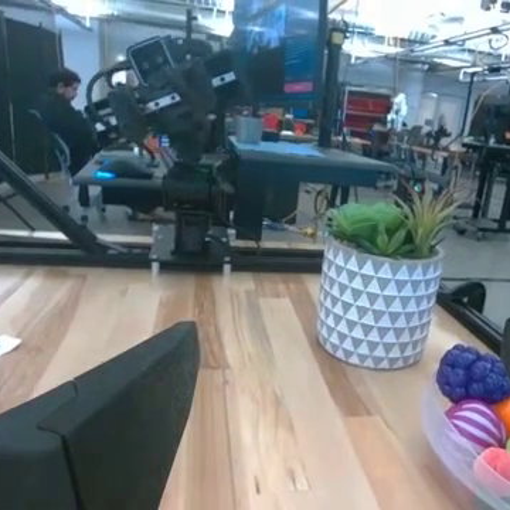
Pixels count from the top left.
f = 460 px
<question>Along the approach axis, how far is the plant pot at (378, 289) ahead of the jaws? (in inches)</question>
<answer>~12.8 inches</answer>
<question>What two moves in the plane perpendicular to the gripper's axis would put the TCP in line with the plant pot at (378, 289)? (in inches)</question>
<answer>right 2.3 inches / down 5.3 inches</answer>
